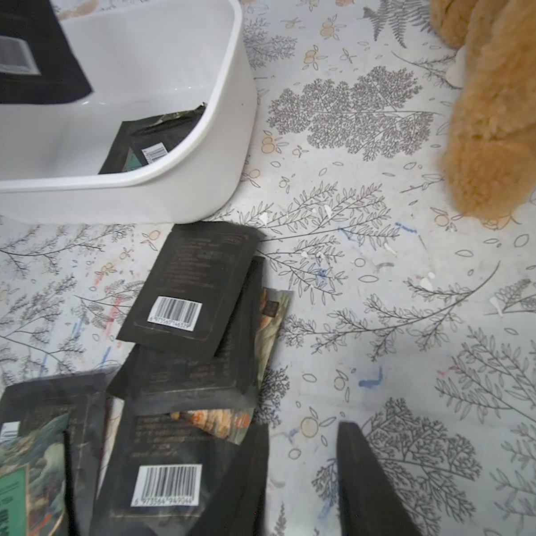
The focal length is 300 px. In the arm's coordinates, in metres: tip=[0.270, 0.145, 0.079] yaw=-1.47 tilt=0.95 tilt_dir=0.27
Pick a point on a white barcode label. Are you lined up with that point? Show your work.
White barcode label: at (168, 484)
Going straight down, the gripper lands at: (333, 436)
Offset right in the image ~ -0.083 m
Offset up in the image ~ -0.022 m
Image right, in the arm's axes = (cos(yaw), sin(yaw)) = (cos(-1.47), sin(-1.47)) = (0.101, -0.995)
Image up, in the arm's axes = (-sin(yaw), cos(yaw)) = (0.995, 0.101)
Move = offset right * image right + offset up * image up = -0.083 * (0.101, -0.995) + (-0.022) * (0.995, 0.101) = (-0.030, 0.080) m
Target = tip + move = (0.270, 0.145) + (-0.030, 0.080) = (0.240, 0.225) m
Length of the move = sqrt((-0.030)**2 + 0.080**2) = 0.085 m
Lined up (within 0.02 m)? 0.085 >= 0.02, so no
